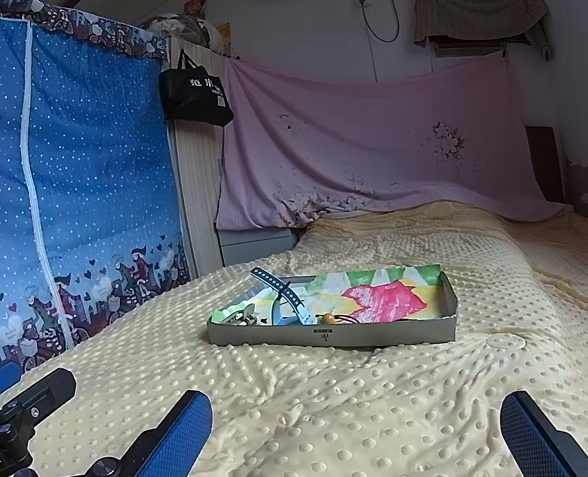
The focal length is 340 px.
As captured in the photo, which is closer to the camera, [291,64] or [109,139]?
[109,139]

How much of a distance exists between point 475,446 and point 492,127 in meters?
1.87

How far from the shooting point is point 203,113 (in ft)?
5.15

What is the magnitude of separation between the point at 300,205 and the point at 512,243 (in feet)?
3.39

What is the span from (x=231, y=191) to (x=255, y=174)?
15.7 centimetres

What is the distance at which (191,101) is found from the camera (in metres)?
1.46

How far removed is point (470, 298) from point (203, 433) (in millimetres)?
509

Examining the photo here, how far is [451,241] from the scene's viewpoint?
979mm

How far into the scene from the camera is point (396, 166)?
1.76 metres

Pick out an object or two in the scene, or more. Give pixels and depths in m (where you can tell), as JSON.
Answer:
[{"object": "shallow grey tray", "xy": [351, 336], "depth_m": 0.404}, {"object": "blue perforated strap", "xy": [279, 292], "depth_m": 0.443}, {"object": "small wooden bead", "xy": [328, 318]}]

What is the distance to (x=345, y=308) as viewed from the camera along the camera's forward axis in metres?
0.55

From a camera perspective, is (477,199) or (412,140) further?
(412,140)

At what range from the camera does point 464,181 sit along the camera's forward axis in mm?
1657

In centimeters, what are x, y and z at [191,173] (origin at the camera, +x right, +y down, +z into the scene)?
(-53.2, -34.4, 170.6)

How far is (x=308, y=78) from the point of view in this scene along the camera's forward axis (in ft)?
6.45

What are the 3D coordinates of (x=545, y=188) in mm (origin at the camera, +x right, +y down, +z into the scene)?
(1337, -334, 1498)

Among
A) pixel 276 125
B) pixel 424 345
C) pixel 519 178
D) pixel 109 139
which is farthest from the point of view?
pixel 276 125

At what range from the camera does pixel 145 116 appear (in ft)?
4.39
